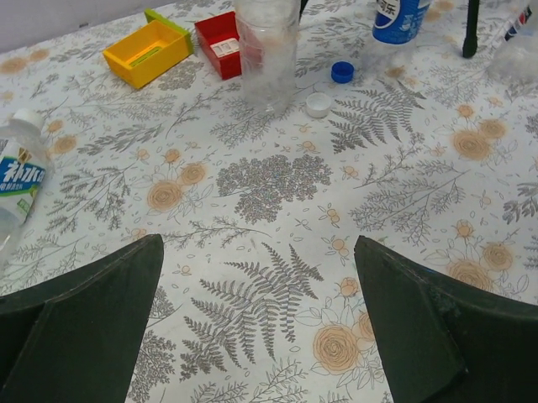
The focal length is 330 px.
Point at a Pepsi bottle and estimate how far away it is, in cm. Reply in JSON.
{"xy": [398, 15], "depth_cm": 35.7}
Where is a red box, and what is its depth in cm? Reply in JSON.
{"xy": [220, 42], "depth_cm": 50.0}
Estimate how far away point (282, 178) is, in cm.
37.9
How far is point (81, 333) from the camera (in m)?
0.086
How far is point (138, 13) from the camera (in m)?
0.556
